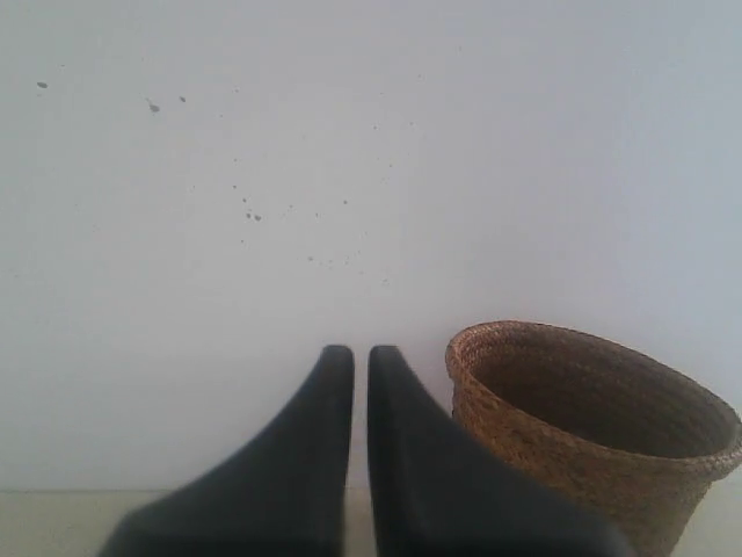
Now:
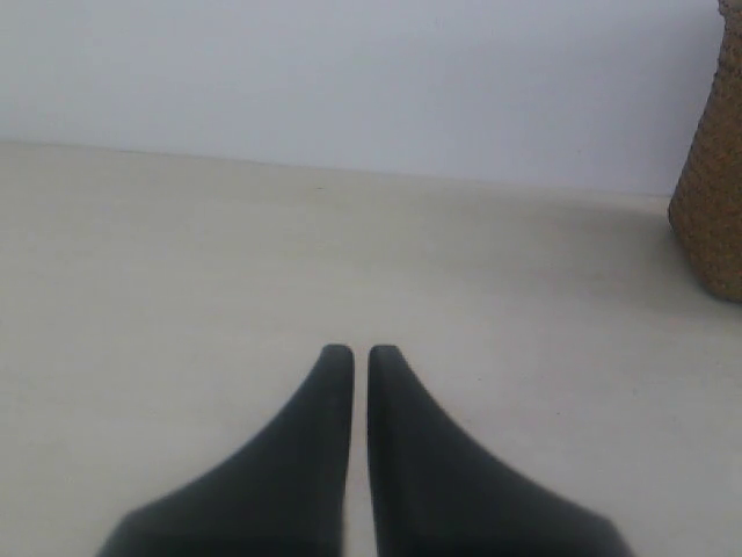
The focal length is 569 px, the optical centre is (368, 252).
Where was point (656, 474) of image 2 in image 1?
out of view
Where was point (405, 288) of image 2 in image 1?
out of view
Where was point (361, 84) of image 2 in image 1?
[134, 404]
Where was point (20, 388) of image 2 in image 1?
out of view
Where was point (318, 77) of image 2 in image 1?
[85, 400]
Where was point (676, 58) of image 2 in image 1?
[429, 374]
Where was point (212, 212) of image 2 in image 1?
out of view
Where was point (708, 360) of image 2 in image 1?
out of view
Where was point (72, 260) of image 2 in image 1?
out of view
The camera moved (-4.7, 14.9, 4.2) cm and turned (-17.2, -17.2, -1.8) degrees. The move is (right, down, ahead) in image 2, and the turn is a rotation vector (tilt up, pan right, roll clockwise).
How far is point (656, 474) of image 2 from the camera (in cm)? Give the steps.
In image 1: out of view, so can't triangulate
Depth ≈ 33.9 cm
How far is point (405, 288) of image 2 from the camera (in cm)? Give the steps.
In image 1: out of view, so can't triangulate
Depth ≈ 48.6 cm
